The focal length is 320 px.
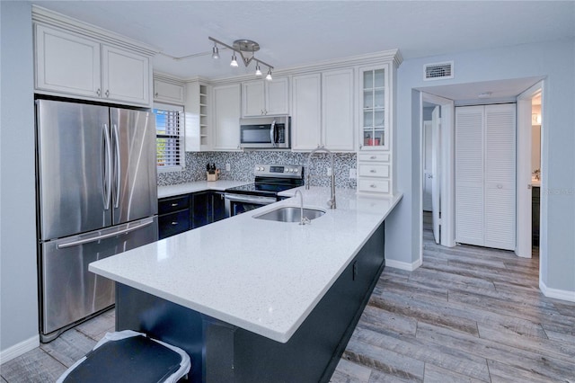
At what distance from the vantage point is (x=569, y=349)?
2.27 metres

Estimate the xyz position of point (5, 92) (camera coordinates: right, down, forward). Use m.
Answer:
(-1.79, -0.63, 2.07)

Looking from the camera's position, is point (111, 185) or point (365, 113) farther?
point (365, 113)

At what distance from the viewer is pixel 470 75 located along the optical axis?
326 cm

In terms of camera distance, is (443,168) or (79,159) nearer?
(79,159)

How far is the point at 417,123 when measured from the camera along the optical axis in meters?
3.67

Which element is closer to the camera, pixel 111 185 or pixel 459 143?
pixel 111 185

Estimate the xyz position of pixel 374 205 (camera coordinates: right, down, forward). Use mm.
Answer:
(781, 125, 2922)

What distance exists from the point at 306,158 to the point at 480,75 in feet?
6.91

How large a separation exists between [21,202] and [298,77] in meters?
2.93

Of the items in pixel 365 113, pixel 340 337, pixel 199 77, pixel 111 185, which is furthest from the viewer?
pixel 199 77

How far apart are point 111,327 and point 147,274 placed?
1.65 m

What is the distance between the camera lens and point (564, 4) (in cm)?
222

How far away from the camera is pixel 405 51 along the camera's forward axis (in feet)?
10.7

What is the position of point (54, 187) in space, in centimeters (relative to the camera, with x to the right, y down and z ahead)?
(-167, -3, 233)

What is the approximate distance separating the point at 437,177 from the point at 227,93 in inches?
128

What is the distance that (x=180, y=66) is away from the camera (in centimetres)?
375

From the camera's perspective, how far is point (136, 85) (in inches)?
117

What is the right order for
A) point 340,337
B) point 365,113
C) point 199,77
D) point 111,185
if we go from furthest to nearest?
1. point 199,77
2. point 365,113
3. point 111,185
4. point 340,337

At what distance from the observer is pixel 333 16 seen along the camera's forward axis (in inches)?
96.0

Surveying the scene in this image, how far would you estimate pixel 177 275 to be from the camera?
4.31 feet

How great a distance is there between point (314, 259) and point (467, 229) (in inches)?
158

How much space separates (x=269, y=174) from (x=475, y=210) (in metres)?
2.93
